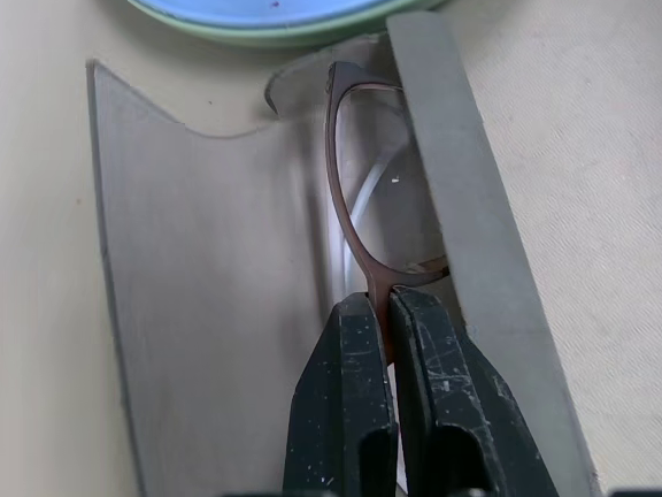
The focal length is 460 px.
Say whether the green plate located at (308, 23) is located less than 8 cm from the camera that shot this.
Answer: No
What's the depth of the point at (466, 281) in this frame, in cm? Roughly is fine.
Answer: Approximately 10 cm
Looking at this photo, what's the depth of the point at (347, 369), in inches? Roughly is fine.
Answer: Approximately 3 in
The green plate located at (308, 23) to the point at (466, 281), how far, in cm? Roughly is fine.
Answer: Approximately 8 cm
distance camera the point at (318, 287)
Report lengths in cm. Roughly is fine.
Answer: Approximately 13 cm
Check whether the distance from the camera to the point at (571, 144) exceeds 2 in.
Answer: Yes
